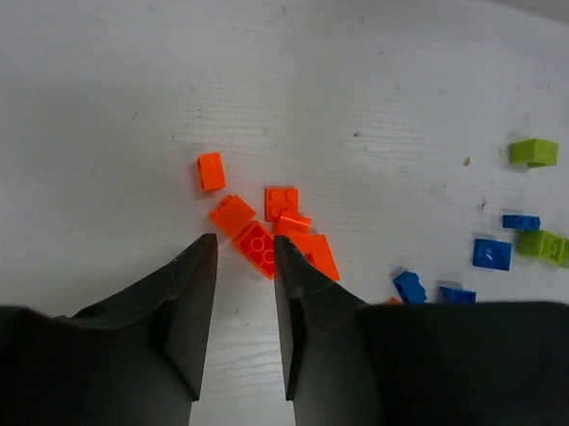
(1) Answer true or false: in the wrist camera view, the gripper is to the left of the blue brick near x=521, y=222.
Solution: true
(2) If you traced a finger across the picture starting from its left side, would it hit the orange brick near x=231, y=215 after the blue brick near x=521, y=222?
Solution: no
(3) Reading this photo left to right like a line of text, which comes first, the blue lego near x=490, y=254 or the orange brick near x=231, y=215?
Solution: the orange brick
